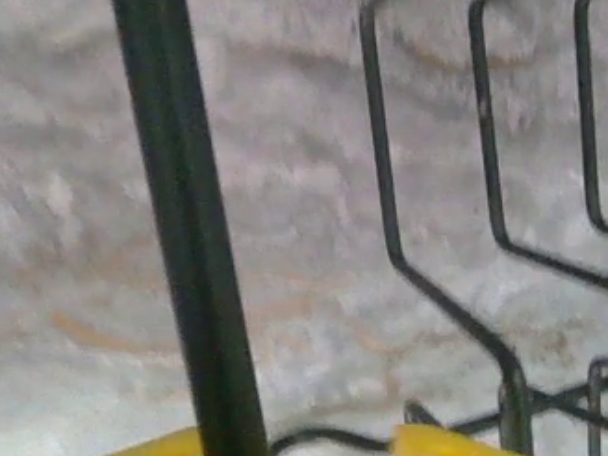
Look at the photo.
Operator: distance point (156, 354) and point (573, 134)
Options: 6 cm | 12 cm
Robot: 12 cm
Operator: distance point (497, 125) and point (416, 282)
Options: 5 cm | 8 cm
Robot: 5 cm
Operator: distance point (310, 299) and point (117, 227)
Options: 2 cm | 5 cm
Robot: 5 cm
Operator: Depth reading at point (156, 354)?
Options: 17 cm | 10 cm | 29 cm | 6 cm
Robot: 17 cm
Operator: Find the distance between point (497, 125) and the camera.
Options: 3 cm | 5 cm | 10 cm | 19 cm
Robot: 19 cm
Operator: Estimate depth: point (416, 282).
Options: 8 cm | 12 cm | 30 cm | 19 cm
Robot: 19 cm
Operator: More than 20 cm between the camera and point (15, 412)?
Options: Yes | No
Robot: No
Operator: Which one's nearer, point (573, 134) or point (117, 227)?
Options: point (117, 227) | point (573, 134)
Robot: point (117, 227)
